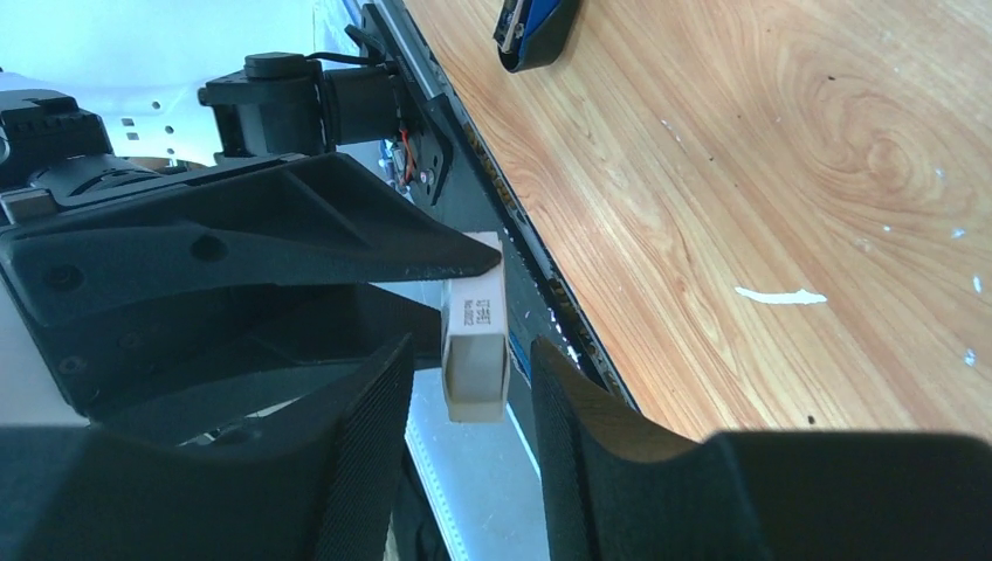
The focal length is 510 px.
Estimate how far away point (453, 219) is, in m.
0.42
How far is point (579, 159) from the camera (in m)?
0.26
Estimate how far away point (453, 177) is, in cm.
40.3
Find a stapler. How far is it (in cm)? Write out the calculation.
Pixel: (535, 22)
Endpoints: (494, 36), (567, 36)
Span in the image = 567 - 494 = 73 px
Real span ~ 3.6 cm
Depth = focal length * real span / span in the image = 510 * 3.6 / 73 = 25.2 cm
